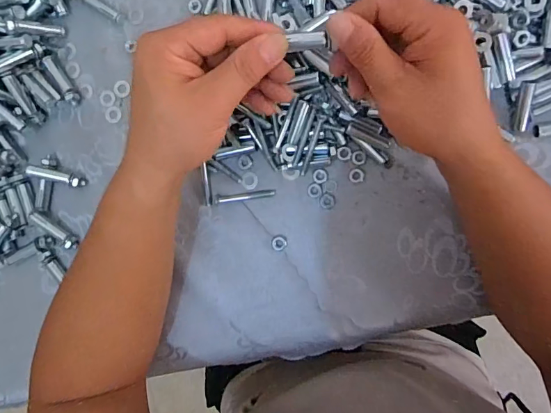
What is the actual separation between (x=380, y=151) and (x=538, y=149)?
133mm

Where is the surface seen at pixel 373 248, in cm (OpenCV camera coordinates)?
(9.0, 3.8, 37.8)

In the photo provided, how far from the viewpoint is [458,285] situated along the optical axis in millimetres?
369

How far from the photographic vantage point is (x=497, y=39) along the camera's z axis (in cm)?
33.6

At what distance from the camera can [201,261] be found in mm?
394

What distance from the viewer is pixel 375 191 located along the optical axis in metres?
0.375

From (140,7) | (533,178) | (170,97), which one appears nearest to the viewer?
(170,97)

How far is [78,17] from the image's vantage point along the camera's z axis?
0.405m

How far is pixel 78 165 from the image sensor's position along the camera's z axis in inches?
16.13

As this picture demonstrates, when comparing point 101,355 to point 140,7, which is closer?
point 101,355

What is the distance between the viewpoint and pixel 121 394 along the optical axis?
13.58 inches

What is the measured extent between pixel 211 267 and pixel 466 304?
0.769 ft

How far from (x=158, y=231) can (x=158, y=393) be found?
3.388ft

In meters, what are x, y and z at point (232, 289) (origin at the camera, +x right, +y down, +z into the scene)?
(-0.041, 0.079, 0.392)

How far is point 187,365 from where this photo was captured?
40.4cm

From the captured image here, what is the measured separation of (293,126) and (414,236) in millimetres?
146

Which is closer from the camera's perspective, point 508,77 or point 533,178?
point 533,178

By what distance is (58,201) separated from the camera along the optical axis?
16.23 inches

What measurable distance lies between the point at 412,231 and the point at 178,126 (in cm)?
22.8

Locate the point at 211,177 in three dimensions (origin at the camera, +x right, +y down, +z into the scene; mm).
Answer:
(-60, -27, 389)

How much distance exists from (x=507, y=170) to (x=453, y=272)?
5.03 inches

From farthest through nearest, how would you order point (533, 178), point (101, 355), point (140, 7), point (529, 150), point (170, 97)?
point (140, 7) → point (529, 150) → point (101, 355) → point (533, 178) → point (170, 97)

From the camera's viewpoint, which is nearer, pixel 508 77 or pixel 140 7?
pixel 508 77
